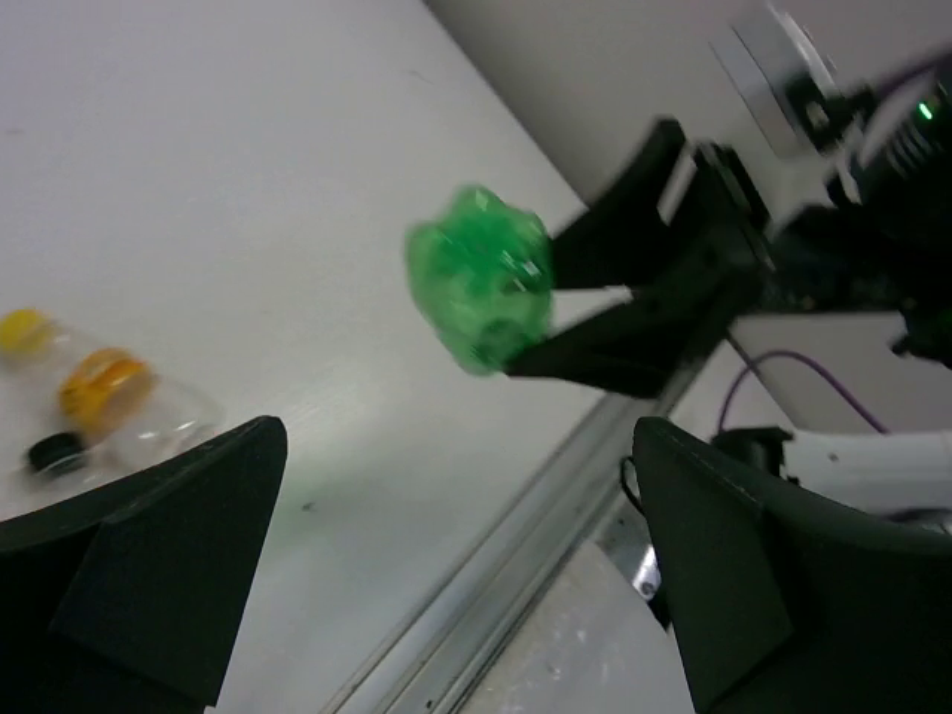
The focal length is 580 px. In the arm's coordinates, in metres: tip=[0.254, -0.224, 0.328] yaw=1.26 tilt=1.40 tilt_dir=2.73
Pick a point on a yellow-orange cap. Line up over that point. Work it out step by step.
Yellow-orange cap: at (24, 335)
Going straight down, the gripper lands at: (240, 580)
Gap right in the picture ~ -0.162 m
Gap up in the picture ~ 0.133 m
Picture right, in the arm's axes = (cos(yaw), sin(yaw)) = (cos(1.26), sin(1.26)) = (0.306, 0.952)
Picture up, in the arm's axes = (-sin(yaw), cos(yaw)) = (-0.952, 0.306)
Move = gap right * picture right + gap up * picture up = -0.162 * (0.306, 0.952) + 0.133 * (-0.952, 0.306) = (-0.176, -0.114) m
Target = tip + move = (0.254, -0.224) + (-0.176, -0.114) = (0.078, -0.338) m
Length of the move = sqrt((-0.176)**2 + (-0.114)**2) = 0.210 m
Already lined up (within 0.02 m)? 0.210 >= 0.02, so no
